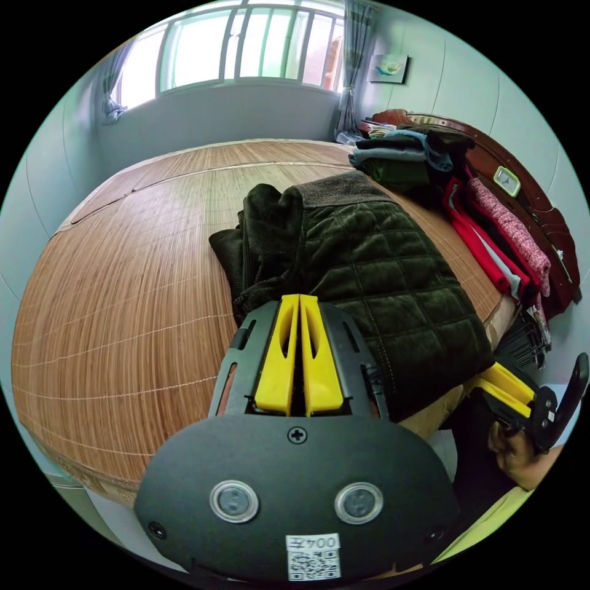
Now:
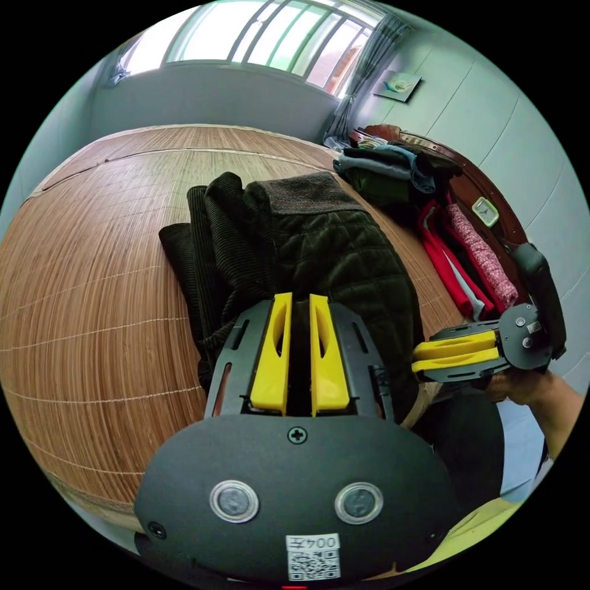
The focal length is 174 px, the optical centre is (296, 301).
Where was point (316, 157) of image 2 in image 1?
[331, 155]
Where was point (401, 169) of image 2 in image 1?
[415, 151]
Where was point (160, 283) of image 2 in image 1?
[208, 287]
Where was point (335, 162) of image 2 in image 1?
[350, 157]
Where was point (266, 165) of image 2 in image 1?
[285, 172]
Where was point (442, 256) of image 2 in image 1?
[473, 233]
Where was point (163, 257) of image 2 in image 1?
[208, 265]
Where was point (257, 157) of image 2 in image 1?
[274, 166]
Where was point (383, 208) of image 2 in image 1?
[406, 194]
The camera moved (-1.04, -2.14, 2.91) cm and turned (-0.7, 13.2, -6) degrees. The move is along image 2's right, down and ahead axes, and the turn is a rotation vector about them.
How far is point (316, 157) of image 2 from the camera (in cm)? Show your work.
In image 1: (331, 155)
Lens distortion: too large to triangulate
Depth ≈ 110.3 cm
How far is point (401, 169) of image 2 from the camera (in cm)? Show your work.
In image 1: (415, 151)
Lens distortion: too large to triangulate
Depth ≈ 73.2 cm
